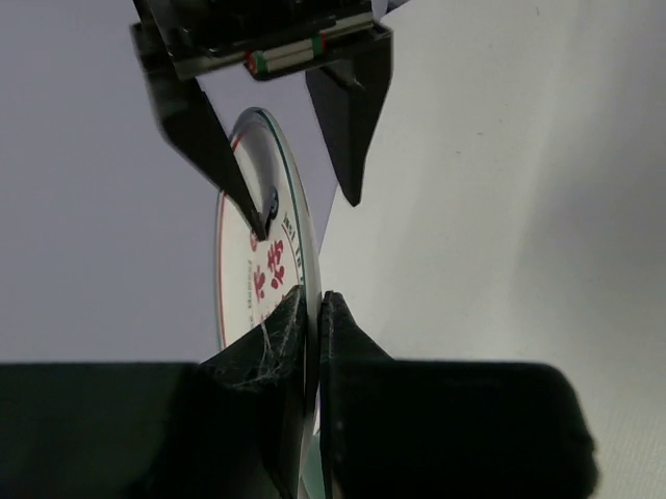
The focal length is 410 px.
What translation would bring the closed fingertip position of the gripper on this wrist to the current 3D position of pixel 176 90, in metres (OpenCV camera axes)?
(-0.053, -0.077, 0.002)

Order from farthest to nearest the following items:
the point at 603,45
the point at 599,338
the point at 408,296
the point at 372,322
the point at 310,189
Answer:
the point at 310,189 > the point at 372,322 > the point at 408,296 > the point at 603,45 > the point at 599,338

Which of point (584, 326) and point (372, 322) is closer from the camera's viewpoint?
point (584, 326)

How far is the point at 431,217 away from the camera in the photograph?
0.545 metres

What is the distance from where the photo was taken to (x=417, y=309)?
0.531 metres

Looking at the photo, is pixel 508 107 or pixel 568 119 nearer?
pixel 568 119

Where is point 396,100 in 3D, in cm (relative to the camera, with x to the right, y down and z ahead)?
(10.5, -25.2, 67.1)

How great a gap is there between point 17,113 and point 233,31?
567 millimetres

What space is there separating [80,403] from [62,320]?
69.5cm

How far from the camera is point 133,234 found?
24.99 inches

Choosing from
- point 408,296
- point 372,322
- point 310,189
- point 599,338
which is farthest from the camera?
point 310,189

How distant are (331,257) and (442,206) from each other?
0.266m

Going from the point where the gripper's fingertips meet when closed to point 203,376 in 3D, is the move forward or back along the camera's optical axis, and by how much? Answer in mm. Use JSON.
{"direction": "back", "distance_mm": 109}

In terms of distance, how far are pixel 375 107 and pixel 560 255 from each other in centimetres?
29.1

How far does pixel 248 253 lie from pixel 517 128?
0.372 meters

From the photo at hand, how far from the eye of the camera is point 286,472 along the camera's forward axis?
0.273 ft

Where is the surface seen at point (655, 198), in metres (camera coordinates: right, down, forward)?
(0.262, -0.045, 0.329)

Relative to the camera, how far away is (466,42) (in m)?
0.558

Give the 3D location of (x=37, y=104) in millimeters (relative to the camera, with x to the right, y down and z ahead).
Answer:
(-402, -203, 551)

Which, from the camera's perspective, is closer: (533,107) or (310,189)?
(533,107)

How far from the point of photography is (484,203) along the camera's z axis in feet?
1.559

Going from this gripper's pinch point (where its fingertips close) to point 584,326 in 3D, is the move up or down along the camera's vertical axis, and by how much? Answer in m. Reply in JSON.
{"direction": "down", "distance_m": 0.048}

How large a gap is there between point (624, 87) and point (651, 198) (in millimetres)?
112

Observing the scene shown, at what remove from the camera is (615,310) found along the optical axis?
0.337 metres

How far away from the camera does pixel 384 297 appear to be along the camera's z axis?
0.593m

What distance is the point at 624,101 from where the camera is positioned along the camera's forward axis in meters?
0.366

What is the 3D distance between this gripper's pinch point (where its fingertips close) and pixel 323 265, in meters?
0.613
